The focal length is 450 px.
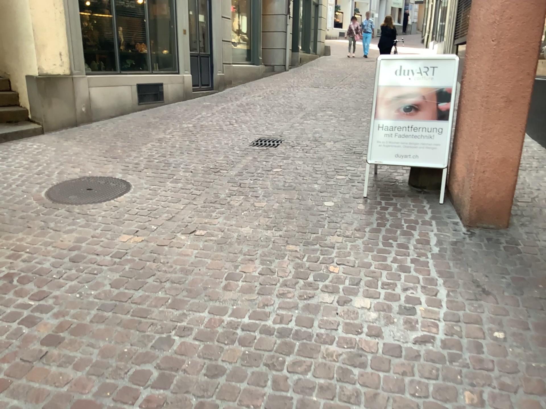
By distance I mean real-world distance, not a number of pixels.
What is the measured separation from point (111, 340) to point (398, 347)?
1.35m

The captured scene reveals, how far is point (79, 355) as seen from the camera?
6.77 ft

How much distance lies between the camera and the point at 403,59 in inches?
145

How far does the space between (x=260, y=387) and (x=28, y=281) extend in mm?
1634

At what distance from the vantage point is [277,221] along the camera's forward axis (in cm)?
343

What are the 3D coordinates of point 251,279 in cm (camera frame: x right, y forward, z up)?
(-10, 266, -44)

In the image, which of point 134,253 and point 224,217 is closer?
point 134,253

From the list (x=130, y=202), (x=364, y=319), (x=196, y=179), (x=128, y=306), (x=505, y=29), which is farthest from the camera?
(x=196, y=179)

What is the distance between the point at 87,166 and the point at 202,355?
3.35 meters

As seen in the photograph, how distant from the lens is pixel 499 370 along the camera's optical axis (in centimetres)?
191

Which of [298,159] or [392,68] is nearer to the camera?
[392,68]

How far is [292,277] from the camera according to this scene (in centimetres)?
266

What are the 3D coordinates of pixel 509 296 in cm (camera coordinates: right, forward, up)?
(129, 241, -49)

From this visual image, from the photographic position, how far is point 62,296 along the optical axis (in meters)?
2.53

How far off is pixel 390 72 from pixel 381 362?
2.50 m

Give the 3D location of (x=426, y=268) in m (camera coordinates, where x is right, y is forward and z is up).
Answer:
(0.94, 2.69, -0.38)

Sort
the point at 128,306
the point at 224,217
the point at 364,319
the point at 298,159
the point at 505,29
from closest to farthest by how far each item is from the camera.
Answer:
the point at 364,319 < the point at 128,306 < the point at 505,29 < the point at 224,217 < the point at 298,159

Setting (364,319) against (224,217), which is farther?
(224,217)

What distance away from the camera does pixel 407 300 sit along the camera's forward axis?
2.39 meters

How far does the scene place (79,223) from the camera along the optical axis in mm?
3439

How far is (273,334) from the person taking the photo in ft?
7.14

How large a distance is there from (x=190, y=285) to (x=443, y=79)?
2517 mm

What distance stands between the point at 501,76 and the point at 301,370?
2274 mm
